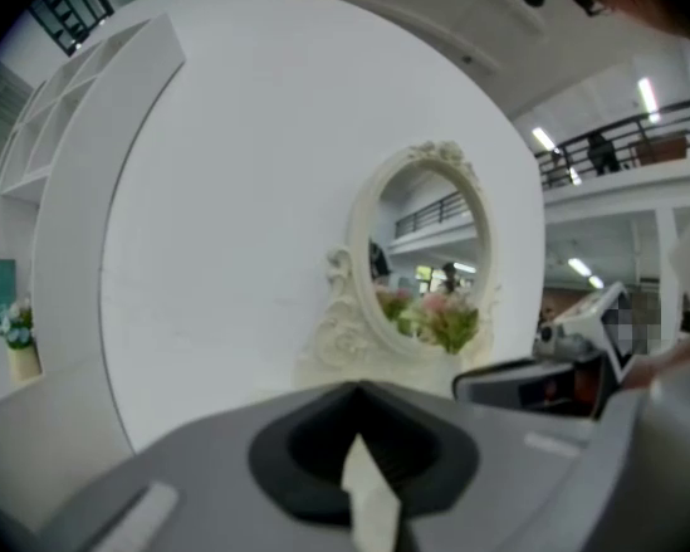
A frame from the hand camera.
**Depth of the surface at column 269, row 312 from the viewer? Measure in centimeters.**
46

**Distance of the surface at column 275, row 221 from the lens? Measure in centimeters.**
46

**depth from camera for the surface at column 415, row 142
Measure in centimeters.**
53

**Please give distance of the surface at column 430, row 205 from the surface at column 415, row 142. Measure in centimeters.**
22

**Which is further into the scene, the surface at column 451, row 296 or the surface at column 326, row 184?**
surface at column 326, row 184

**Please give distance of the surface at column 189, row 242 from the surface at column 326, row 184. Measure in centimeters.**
39

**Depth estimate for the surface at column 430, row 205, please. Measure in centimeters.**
56

